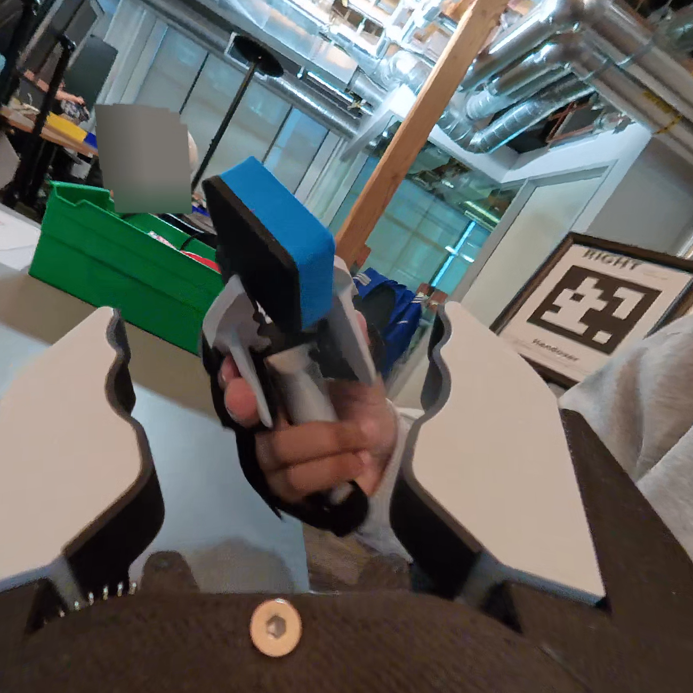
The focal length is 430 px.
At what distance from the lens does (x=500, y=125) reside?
3730 millimetres

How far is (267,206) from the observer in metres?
0.137

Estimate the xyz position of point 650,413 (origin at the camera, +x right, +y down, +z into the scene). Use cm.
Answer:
(19.3, 4.3, 31.8)

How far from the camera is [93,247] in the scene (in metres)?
0.415

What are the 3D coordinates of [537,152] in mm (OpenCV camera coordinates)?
(1672, -1778, 4188)

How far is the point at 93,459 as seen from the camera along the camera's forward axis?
0.070m

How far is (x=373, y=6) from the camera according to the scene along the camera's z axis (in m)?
3.916

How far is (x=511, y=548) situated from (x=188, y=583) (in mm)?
46

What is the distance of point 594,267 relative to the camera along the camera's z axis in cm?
90.1

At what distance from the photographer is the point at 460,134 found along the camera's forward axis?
400.9 centimetres

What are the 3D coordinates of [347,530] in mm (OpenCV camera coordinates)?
(-3, 99, 237)

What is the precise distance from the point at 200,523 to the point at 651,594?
0.237 meters

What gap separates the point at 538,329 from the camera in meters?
0.893

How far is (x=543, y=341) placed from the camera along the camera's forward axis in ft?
2.875
